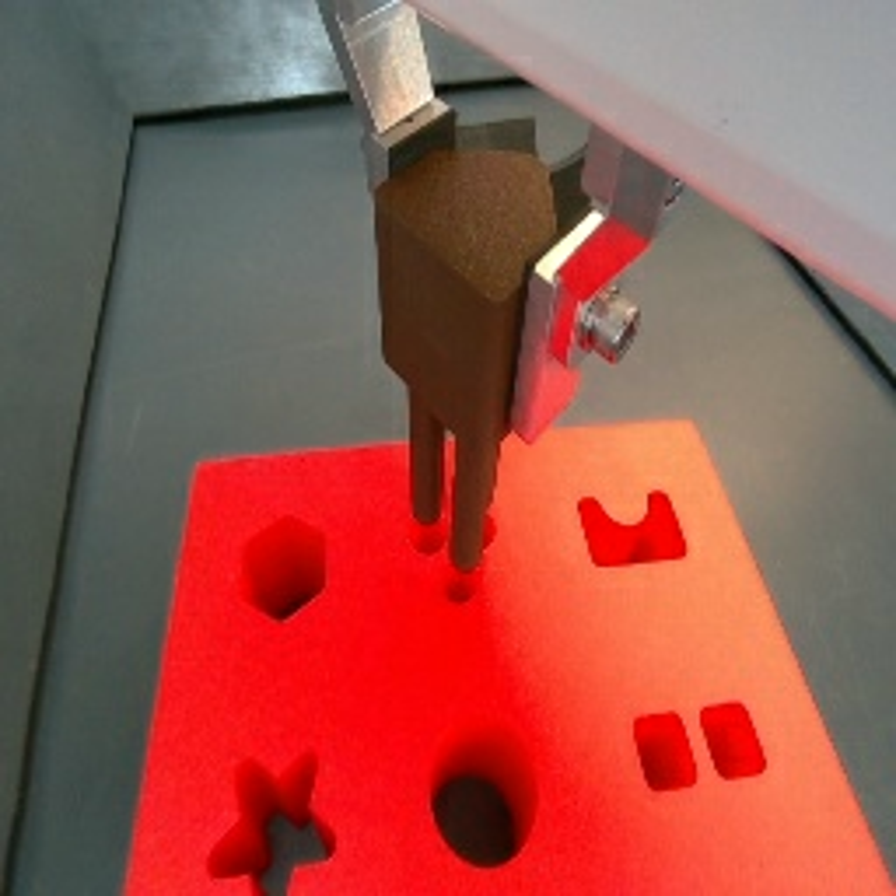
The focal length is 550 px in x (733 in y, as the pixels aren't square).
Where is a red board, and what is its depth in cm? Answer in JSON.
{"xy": [642, 712], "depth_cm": 19.0}
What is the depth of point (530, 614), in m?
0.208
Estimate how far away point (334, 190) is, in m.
0.442
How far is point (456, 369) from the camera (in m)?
0.125
